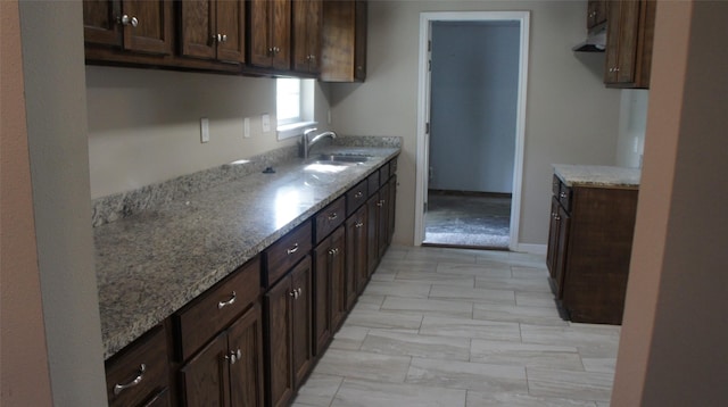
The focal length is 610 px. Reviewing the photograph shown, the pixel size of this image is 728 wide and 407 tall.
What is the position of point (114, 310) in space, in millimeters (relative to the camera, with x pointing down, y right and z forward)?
(238, -552, 1341)

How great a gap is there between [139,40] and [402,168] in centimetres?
375

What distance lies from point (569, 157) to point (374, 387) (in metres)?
3.06

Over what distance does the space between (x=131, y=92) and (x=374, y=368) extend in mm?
1720

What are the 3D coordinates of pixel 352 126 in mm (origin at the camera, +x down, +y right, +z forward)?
(-685, -107, 5410)

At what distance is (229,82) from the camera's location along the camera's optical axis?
325 cm

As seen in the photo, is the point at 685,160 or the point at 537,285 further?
the point at 537,285

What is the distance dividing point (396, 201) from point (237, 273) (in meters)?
3.64

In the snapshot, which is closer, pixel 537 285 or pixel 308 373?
pixel 308 373

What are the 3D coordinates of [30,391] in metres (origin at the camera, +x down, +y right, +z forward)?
(0.27, -0.47, 0.86)

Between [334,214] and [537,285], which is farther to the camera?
[537,285]

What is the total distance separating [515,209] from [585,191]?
1735 mm

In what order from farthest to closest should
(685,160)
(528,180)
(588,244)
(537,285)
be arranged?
(528,180) → (537,285) → (588,244) → (685,160)

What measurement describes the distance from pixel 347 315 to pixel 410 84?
2351mm

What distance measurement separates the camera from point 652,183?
2.97ft

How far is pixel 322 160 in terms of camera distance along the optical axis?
14.7 feet

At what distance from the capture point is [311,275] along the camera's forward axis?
2.73m

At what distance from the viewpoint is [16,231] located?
2.68ft

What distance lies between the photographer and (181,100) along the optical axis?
272cm

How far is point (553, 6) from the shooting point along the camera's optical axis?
16.0 ft

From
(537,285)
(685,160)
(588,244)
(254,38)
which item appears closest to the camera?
(685,160)

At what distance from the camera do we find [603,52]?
190 inches

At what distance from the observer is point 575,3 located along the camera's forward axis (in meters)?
4.85
